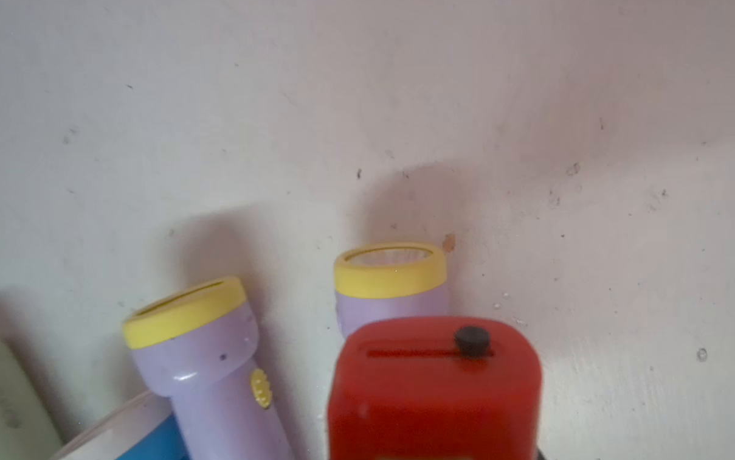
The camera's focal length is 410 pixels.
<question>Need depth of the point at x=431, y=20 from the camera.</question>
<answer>The depth is 175 mm.</answer>
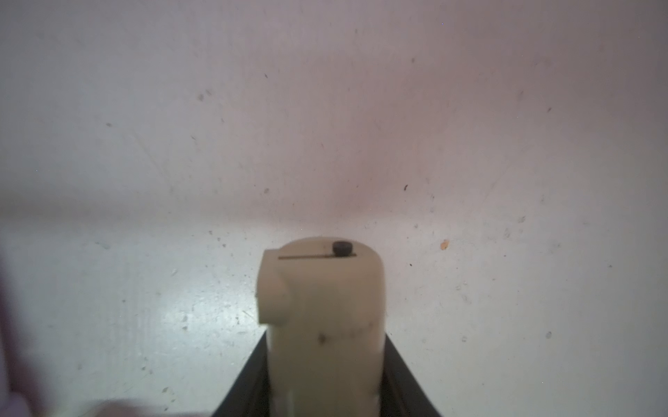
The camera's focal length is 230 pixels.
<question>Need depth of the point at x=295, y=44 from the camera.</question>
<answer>The depth is 137 mm.</answer>
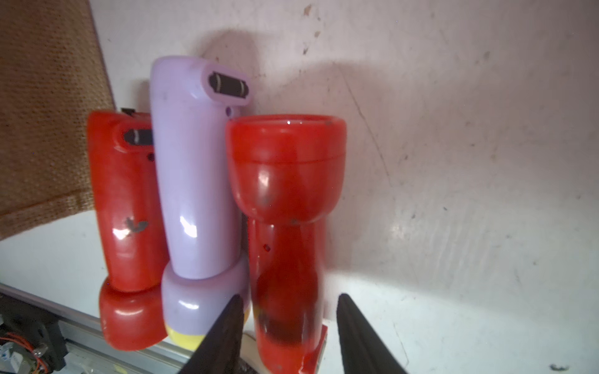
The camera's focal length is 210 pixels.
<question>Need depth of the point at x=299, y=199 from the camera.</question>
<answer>The depth is 66 mm.</answer>
